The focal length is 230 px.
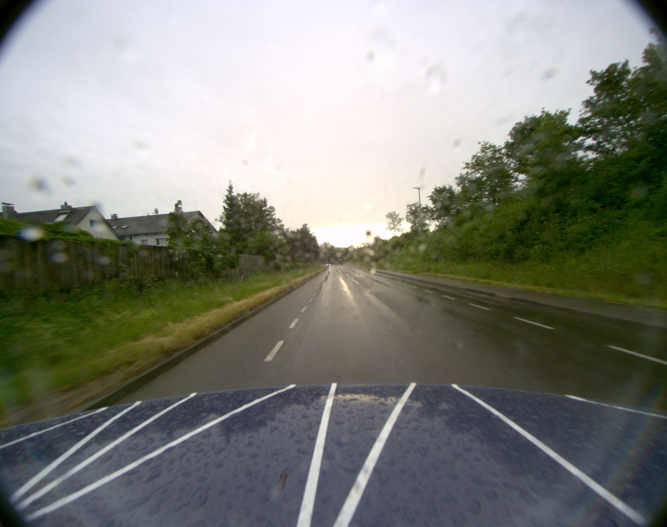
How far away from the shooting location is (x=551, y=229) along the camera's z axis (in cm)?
1210

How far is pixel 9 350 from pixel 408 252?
3719cm

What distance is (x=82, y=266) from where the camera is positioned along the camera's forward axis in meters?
7.09

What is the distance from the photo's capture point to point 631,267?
7.89 metres

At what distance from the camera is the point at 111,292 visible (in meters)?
7.14

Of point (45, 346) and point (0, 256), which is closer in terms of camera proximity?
point (45, 346)

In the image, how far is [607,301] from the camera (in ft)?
22.8

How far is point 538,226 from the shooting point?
1242cm

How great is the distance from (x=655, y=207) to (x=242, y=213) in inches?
1277

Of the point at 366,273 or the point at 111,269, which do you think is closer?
the point at 111,269

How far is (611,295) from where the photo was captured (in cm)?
757

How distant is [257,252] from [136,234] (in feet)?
74.5

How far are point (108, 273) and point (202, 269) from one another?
4.34m

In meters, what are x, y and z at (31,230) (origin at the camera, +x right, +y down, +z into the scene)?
(-10.12, -1.20, 7.81)

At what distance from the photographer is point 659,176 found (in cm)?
1037

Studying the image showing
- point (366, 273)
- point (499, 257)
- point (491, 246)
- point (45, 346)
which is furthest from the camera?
point (366, 273)

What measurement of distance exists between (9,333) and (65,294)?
211cm

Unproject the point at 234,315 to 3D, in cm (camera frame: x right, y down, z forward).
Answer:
(-292, 143, 684)

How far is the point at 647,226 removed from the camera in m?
9.21

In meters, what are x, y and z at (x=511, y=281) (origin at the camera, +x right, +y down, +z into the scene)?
(8.79, 0.76, 11.67)

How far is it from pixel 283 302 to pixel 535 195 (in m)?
17.1

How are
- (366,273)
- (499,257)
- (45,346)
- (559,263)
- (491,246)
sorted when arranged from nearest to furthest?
(45,346) → (559,263) → (499,257) → (491,246) → (366,273)

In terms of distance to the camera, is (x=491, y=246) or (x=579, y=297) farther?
(x=491, y=246)
